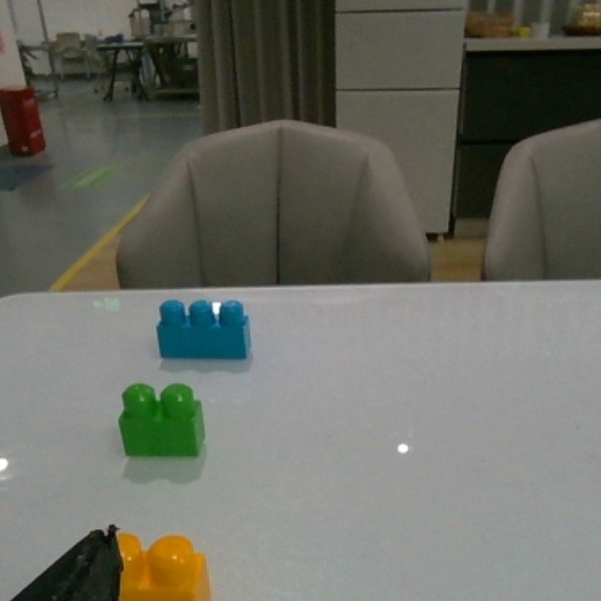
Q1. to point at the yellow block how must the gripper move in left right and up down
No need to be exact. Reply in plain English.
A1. 9 centimetres to the left and 22 centimetres down.

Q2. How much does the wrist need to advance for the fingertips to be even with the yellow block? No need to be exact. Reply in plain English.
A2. About 19 centimetres.

